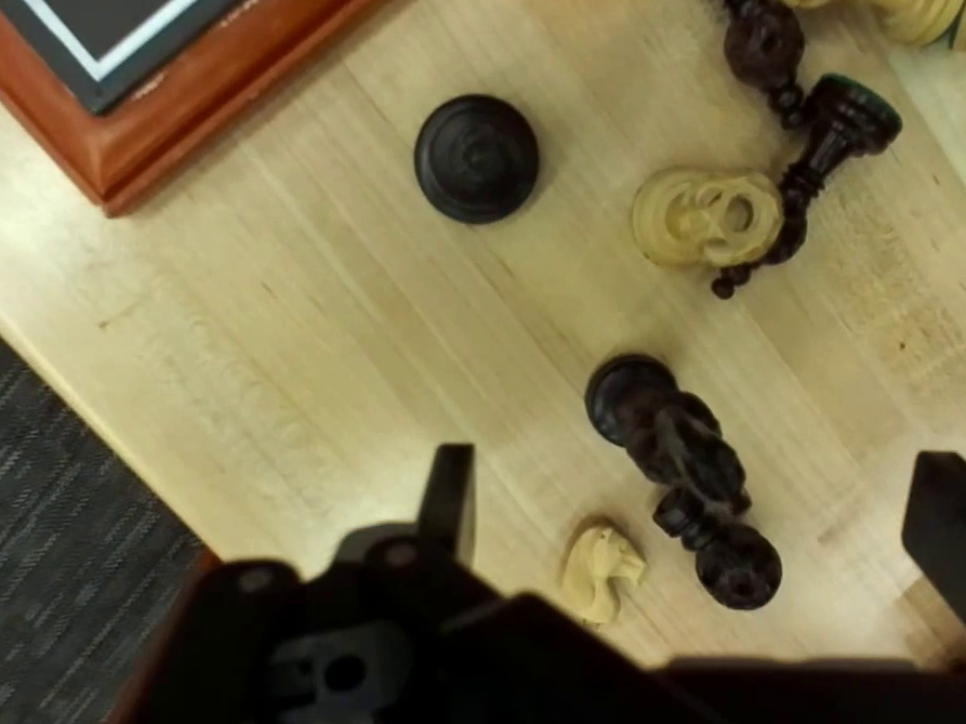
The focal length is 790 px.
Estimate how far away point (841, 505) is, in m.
0.273
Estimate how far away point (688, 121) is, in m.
0.241
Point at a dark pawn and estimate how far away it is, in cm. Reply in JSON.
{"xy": [762, 34], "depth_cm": 21.9}
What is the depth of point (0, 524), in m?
1.229
